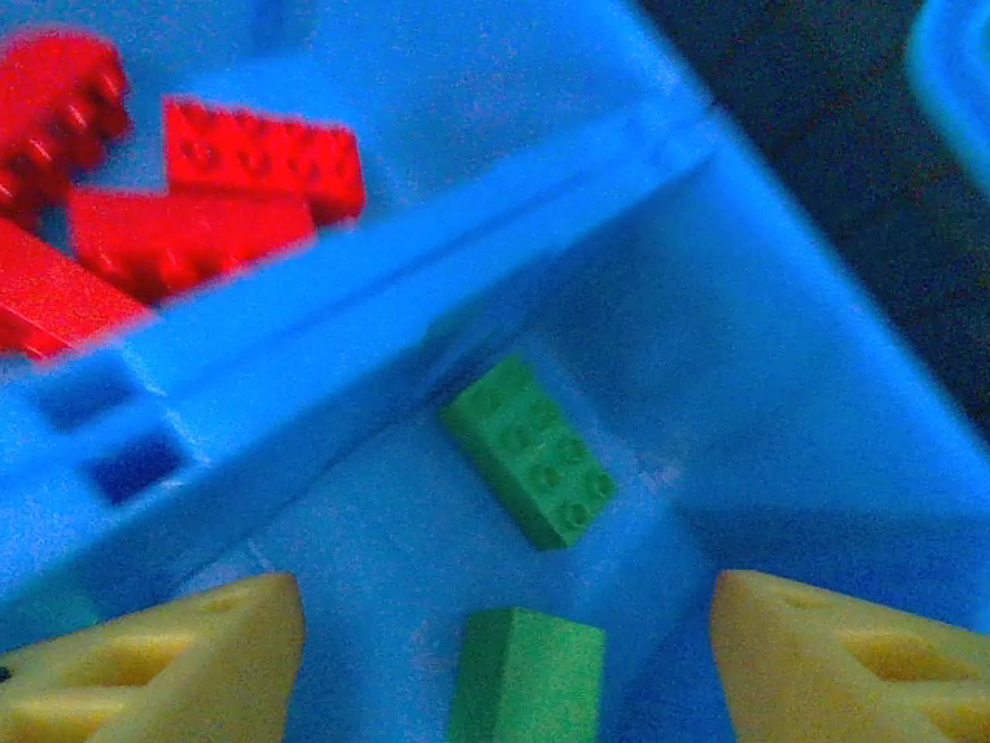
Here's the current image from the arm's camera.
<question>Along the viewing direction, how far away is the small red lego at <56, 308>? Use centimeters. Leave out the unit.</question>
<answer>15</answer>
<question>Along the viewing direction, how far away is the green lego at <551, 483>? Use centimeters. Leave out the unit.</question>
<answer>21</answer>
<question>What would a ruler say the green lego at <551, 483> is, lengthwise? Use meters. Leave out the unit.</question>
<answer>0.06</answer>
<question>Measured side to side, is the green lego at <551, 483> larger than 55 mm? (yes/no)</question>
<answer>no</answer>
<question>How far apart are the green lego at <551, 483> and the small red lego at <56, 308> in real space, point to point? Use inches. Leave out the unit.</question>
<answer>6</answer>
